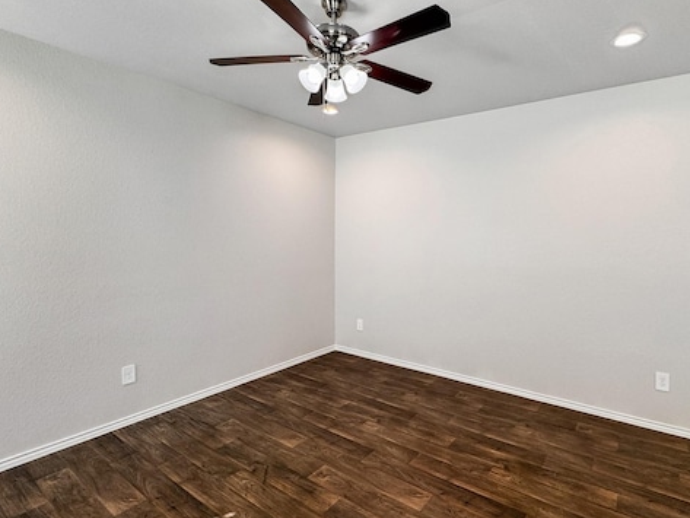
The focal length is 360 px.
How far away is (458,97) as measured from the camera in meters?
2.84

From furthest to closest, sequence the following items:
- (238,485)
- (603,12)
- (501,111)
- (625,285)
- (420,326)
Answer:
(420,326), (501,111), (625,285), (238,485), (603,12)

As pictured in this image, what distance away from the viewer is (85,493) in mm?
2029

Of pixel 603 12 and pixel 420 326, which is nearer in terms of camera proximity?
pixel 603 12

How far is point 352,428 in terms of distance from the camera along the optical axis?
263 cm

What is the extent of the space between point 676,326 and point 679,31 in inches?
73.6

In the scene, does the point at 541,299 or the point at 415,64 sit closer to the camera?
the point at 415,64

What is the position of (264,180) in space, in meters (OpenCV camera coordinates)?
(-0.75, -0.76, 3.50)

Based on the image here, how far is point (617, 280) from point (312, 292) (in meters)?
2.81

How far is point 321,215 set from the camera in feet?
13.5

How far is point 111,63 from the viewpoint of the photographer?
2505 mm

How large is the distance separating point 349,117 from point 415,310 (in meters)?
2.02

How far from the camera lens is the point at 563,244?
2.85m

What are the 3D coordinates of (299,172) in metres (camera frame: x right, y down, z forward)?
(-0.46, -0.91, 3.82)

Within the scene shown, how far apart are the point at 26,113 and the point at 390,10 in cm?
218

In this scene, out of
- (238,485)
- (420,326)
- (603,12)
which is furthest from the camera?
(420,326)

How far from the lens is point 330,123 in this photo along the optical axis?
363 centimetres

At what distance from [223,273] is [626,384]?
3.32 meters

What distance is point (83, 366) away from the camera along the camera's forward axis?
252cm

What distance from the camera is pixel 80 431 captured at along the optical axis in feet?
8.26

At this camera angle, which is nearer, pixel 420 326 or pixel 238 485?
pixel 238 485

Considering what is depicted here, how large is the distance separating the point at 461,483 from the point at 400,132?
308cm

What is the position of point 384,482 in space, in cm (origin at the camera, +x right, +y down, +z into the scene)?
(23, 125, 205)
